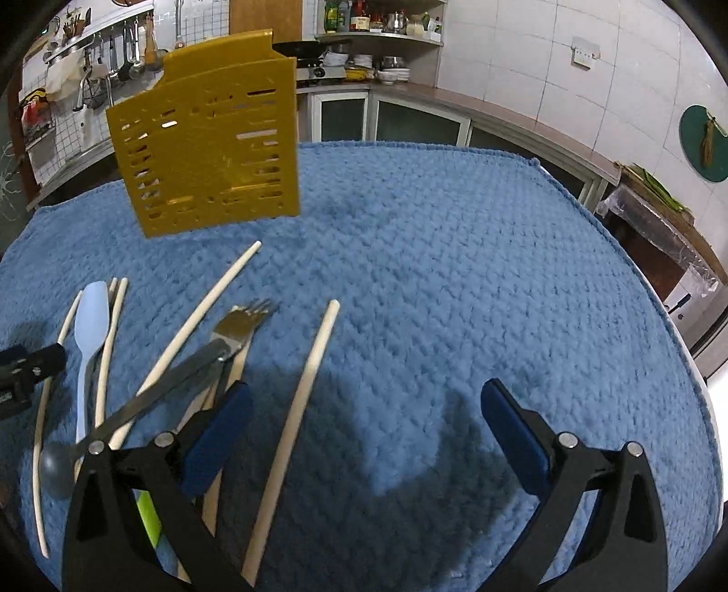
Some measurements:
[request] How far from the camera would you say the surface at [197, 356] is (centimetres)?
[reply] roughly 11.8 cm
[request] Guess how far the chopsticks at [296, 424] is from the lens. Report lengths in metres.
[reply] roughly 0.112 m
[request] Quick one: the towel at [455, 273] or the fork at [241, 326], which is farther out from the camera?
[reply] the towel
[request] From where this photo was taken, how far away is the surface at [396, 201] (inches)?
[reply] roughly 9.6 in
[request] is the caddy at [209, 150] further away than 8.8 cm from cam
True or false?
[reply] true
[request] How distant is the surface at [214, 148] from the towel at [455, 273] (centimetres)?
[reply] roughly 19.5 cm
